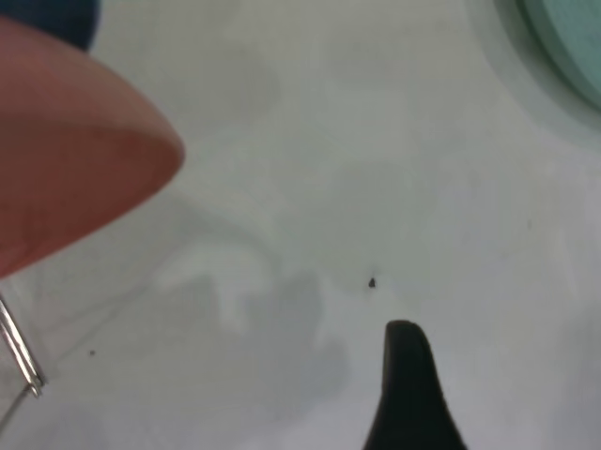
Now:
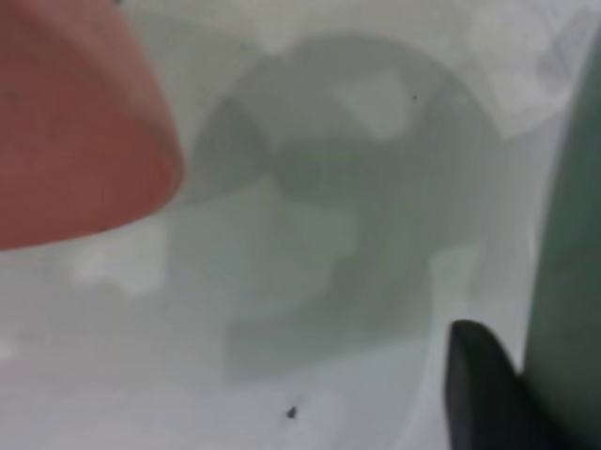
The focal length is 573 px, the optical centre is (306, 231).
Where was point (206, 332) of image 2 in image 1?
[278, 248]
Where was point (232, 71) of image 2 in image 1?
[220, 22]
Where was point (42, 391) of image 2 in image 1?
[172, 329]
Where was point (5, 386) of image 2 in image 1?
[144, 334]
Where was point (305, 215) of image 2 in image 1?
[327, 123]
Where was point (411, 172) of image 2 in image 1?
[412, 47]
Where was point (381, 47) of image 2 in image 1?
out of view
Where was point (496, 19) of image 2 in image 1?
out of view
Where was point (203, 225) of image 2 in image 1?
[244, 163]
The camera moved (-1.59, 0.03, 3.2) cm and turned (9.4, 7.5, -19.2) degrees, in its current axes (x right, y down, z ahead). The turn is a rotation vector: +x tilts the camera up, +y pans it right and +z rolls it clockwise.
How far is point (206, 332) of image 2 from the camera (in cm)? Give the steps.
Match in image 1: (278, 248)
Lens distortion: small
With the camera's turn undone = (278, 248) rotated by (-9.4, -7.5, 19.2) degrees = (182, 319)
Parallax in x = 182 − 206 = -24 px
Pixels from centre = 182 − 306 = -124 px
Depth = (focal length × move right − pixels from centre × move ahead) / parallax = (573 × (-1.59) − (-124) × 3.2) / (-24) = (-911.07 − (-396.8)) / (-24) = -514.27 / (-24) = 21.4 cm
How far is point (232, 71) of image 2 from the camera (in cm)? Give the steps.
Match in image 1: (220, 22)
Lens distortion: small
With the camera's turn undone = (220, 22) rotated by (-9.4, -7.5, 19.2) degrees = (206, 91)
Parallax in x = 206 − 232 = -26 px
Pixels from centre = 206 − 306 = -100 px
Depth = (focal length × move right − pixels from centre × move ahead) / parallax = (573 × (-1.59) − (-100) × 3.2) / (-26) = (-911.07 − (-320)) / (-26) = -591.07 / (-26) = 22.7 cm
